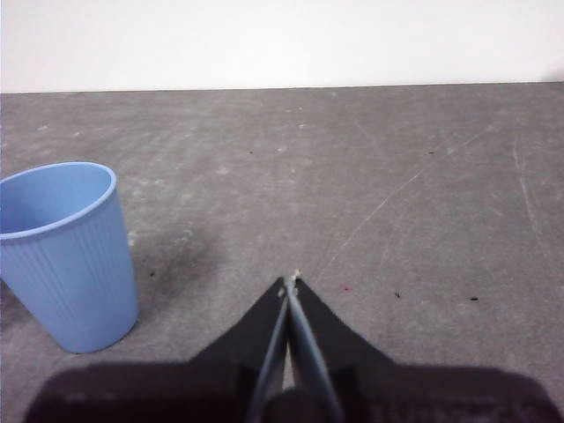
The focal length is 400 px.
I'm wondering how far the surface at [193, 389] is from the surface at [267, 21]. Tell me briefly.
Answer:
Best guess: 72.5 centimetres.
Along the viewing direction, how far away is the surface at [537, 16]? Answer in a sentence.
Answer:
Its depth is about 62.8 centimetres.
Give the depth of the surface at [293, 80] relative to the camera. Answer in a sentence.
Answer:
The surface at [293, 80] sits about 73.8 centimetres away.
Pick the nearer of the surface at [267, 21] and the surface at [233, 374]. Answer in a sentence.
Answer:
The surface at [233, 374] sits closer.
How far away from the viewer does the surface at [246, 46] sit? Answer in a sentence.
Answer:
The camera is 71.5 centimetres from the surface at [246, 46].
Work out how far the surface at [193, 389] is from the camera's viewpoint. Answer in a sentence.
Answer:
The depth is 5.3 centimetres.
